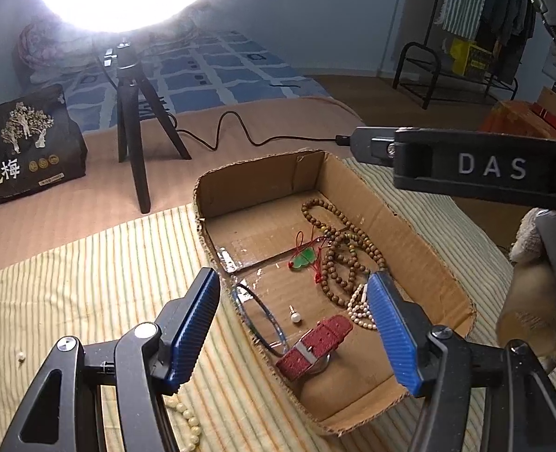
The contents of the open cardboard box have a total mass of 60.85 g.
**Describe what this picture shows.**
A robot gripper with two fingers is positioned over an open cardboard box holding beaded strands, a red-strapped item and other small accessories, with a bright lamp on a tripod behind it.

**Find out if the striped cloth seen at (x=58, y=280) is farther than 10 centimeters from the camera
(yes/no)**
yes

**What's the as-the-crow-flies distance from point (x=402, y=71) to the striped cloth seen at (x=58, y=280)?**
226.9 centimeters

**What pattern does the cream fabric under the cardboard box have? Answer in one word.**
Stripes

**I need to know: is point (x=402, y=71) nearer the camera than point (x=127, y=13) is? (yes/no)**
no

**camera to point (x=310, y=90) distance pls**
64.1 centimeters

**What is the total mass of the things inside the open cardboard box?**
The contents of the open cardboard box have a total mass of 60.85 g.

